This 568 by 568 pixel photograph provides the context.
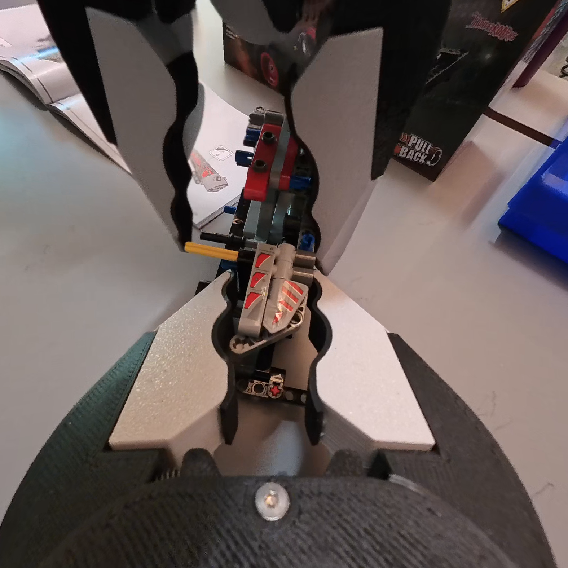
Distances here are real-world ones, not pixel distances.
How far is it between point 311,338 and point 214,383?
0.048m

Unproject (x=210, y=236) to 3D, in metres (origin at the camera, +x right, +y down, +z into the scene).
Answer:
(-0.039, -0.024, 0.150)

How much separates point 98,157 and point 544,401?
35.4cm

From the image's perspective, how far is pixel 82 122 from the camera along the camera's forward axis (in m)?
0.243

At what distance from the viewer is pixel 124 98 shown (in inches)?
3.84

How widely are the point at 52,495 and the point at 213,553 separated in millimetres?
33

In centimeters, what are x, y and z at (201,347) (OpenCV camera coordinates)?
(-2.5, 1.9, 8.5)

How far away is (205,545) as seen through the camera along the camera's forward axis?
42 millimetres

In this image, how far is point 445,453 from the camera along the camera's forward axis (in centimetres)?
6.0

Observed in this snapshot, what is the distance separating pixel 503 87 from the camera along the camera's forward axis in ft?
0.707

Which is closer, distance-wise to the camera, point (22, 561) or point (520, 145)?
point (22, 561)

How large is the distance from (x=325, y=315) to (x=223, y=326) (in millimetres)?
35

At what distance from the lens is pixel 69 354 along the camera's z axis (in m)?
0.152

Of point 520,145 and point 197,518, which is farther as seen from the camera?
point 520,145

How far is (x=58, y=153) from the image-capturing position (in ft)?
0.756

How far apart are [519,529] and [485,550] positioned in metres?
0.011

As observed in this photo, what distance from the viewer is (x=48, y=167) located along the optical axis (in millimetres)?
221

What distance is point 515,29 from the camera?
0.612 feet

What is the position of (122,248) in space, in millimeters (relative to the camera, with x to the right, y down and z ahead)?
(-110, -23, 192)

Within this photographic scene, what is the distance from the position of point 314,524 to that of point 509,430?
174 millimetres

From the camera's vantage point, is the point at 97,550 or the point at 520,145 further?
the point at 520,145
